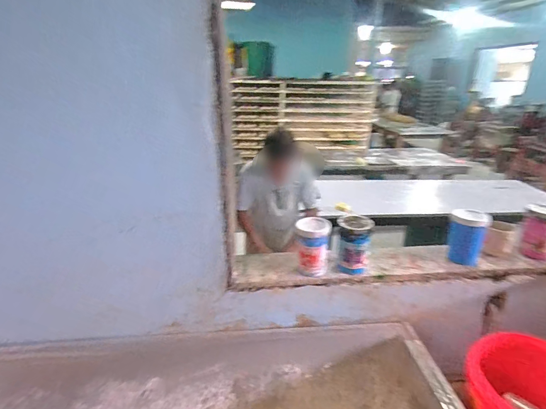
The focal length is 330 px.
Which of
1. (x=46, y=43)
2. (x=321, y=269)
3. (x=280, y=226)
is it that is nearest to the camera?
(x=46, y=43)

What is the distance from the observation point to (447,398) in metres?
0.726

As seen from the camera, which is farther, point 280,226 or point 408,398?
point 280,226

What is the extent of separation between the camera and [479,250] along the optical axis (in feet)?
3.103

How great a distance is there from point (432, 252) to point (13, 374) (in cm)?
121.8

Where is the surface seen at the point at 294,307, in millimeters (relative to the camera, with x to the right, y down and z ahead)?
(61, 292, 923)

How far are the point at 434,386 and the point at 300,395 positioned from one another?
34.6 centimetres

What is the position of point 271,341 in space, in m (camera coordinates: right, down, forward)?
(-0.004, 0.384, 0.912)

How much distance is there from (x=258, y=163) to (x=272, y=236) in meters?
0.459

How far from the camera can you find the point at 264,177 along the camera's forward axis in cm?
199.8

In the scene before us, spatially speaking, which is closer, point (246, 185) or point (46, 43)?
point (46, 43)

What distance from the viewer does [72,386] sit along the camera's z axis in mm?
887

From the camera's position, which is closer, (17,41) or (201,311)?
(17,41)

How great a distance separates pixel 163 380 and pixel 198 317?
18.2cm

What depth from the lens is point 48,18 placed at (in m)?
0.358

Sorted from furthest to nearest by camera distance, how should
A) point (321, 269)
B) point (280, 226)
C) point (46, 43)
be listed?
point (280, 226) → point (321, 269) → point (46, 43)

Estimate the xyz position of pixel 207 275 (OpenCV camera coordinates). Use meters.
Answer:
(-0.175, 0.191, 0.878)

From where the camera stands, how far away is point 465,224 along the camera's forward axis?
940 mm

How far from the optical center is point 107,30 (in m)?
0.467

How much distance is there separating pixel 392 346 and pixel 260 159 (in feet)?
4.258

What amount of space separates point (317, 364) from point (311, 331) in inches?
3.56

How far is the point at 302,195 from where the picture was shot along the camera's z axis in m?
2.038

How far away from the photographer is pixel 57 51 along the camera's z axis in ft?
1.264
